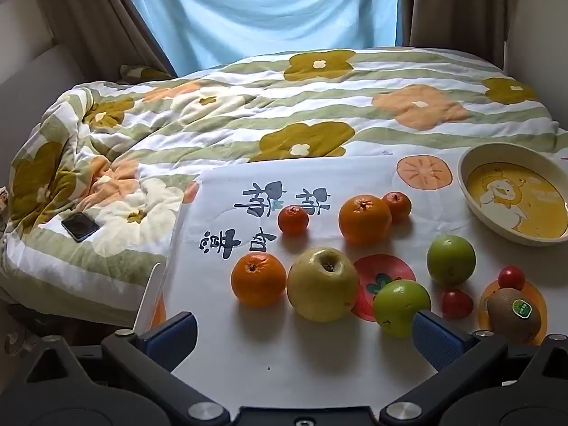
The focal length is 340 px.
- Hey, which is nearer the camera, the phone or the large yellow apple? Tell me briefly.
- The large yellow apple, by the look of it.
- I'd like to know the width of the large yellow apple. Tell me briefly.
- Approximately 6.9 cm.
- From this vantage point, how far off is the quilt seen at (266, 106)? Tell me briefly.
- 105.2 cm.
